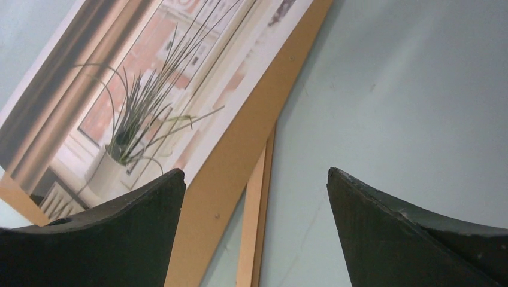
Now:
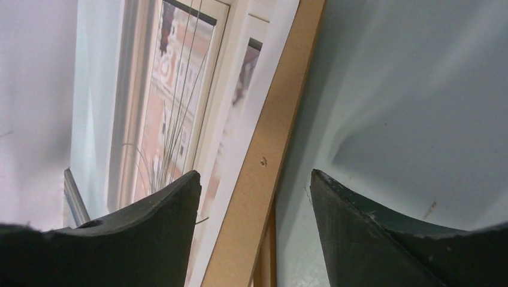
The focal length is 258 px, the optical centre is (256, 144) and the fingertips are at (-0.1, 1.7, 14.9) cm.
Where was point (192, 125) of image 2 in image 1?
[216, 40]
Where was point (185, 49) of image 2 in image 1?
out of view
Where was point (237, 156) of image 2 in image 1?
[265, 61]
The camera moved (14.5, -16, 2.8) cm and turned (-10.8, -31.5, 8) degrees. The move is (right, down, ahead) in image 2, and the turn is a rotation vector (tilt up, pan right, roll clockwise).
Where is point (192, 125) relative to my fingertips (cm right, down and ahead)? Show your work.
Match in image 1: (216, 40)
Lens distortion: small
Corrected for the turn = (216, 40) rotated by (10.8, 31.5, -8) degrees = (346, -34)
Disparity in y = -34 - 125 = -159 px
Pixels from centre = -34 - 144 = -178 px
Depth = (focal length · move down - pixels from centre · move ahead) / disparity = (258 · (-16) - (-178) · 2.8) / (-159) = (-4128 - (-498.4)) / (-159) = -3629.6 / (-159) = 22.8 cm
Right of the camera = (x - centre x) · depth / focal length = (192 - 256) · 22.8 / 258 = -5.7 cm
Down from the camera = (y - centre y) · depth / focal length = (125 - 144) · 22.8 / 258 = -1.7 cm
Offset = (right, down, depth) - fingertips = (-5.7, -1.7, 22.8) - (-0.1, 1.7, 14.9) = (-5.6, -3.4, 7.9) cm
Between the fingers? no
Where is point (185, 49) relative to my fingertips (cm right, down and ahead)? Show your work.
Match in image 1: out of view, so can't triangulate
Depth ≈ 21.8 cm
Right of the camera = (x - centre x) · depth / focal length = (185 - 256) · 21.8 / 258 = -6.0 cm
Down from the camera = (y - centre y) · depth / focal length = (49 - 144) · 21.8 / 258 = -8.0 cm
Offset = (right, down, depth) - fingertips = (-6.0, -8.0, 21.8) - (-0.1, 1.7, 14.9) = (-5.9, -9.7, 6.9) cm
Between the fingers? no
